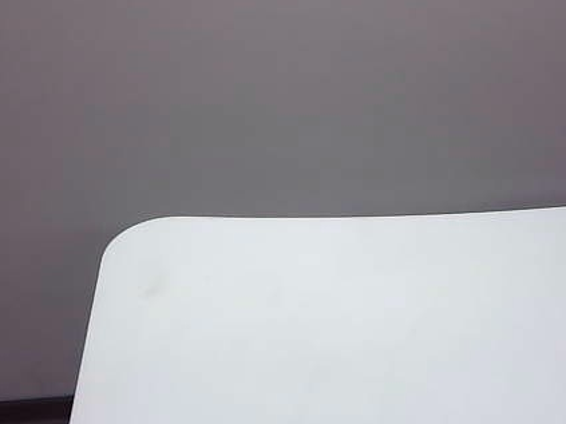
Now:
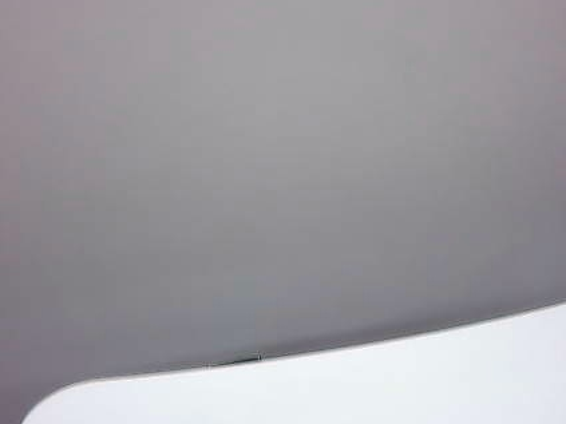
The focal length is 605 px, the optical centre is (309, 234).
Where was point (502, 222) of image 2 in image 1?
out of view
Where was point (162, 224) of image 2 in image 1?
[253, 73]
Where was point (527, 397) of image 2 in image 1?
out of view
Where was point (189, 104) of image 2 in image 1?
out of view
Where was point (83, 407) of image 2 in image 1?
[167, 239]
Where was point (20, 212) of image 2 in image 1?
[110, 45]
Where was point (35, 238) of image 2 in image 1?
[124, 76]
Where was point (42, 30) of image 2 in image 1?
out of view
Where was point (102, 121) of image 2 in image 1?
out of view
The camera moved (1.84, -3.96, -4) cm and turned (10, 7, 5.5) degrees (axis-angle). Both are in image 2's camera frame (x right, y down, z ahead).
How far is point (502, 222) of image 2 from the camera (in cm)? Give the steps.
In image 1: out of view, so can't triangulate
Depth by eye ≈ 89.0 cm
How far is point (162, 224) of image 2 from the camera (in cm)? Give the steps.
In image 1: (253, 73)
Lens distortion: small
Without the rotation = (253, 73) rotated by (-10, -7, -5.5) degrees = (170, 190)
Shift in y = 190 - 224 = -34 px
Pixels from centre = 190 - 234 = -44 px
Depth = (focal length × move down - pixels from centre × move ahead) / shift = (605 × (-3.96) - (-44) × (-4)) / (-34) = (-2395.8 - 176) / (-34) = -2571.8 / (-34) = 75.6 cm
